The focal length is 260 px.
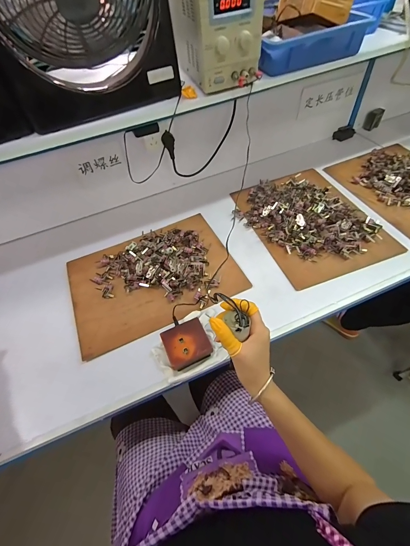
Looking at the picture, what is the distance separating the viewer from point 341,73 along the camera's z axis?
810mm

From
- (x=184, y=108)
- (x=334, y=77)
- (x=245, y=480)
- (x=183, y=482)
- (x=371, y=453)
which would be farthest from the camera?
(x=371, y=453)

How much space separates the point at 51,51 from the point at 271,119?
0.603 meters

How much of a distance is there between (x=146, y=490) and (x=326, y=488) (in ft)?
1.059

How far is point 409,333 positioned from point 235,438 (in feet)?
4.092

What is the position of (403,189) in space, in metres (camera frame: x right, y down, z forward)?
(0.552, -0.234, 0.738)

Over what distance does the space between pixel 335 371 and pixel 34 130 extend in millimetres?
1463

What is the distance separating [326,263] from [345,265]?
4.2 cm

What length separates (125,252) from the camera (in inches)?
27.12

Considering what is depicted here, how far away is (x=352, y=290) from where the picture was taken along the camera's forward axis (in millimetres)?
583

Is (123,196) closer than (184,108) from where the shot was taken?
No

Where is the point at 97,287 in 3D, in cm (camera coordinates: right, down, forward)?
(-25.8, 3.6, 63.8)

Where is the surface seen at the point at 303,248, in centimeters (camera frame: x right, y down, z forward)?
(24.3, -6.1, 65.4)

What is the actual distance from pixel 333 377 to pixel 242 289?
0.995 meters

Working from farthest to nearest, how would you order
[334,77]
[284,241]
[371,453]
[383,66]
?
[371,453] > [383,66] > [334,77] > [284,241]

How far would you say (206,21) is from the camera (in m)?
0.453

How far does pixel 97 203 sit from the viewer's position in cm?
81.9

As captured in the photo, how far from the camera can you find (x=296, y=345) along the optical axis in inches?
58.53

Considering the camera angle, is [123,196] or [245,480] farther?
[123,196]

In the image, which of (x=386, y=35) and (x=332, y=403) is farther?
(x=332, y=403)

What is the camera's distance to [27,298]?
2.066ft

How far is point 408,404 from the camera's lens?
1120 mm

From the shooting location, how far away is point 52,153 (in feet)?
2.219
